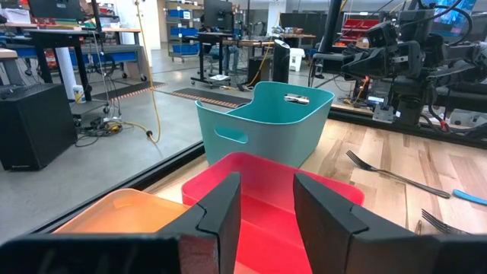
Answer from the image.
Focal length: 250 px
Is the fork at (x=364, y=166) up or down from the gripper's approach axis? Down.
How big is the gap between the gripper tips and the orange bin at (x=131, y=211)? Approx. 21.2 cm.
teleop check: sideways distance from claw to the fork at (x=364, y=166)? 21.9 cm right.
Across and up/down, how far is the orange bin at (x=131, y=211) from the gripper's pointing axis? 13.4 cm left, 10.8 cm down.
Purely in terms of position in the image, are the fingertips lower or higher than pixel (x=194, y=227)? Higher.
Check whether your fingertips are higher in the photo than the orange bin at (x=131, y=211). Yes.
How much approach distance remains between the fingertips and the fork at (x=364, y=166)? Approx. 33.5 cm.
